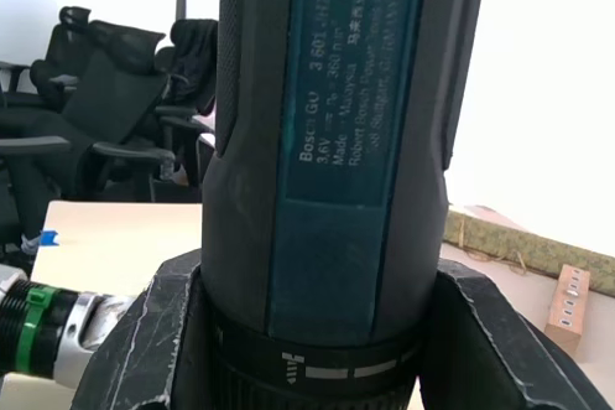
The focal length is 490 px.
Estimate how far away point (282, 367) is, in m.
0.071
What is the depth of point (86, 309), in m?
0.305
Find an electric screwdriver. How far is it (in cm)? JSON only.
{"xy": [348, 17], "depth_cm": 5.7}
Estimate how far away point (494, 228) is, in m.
0.722
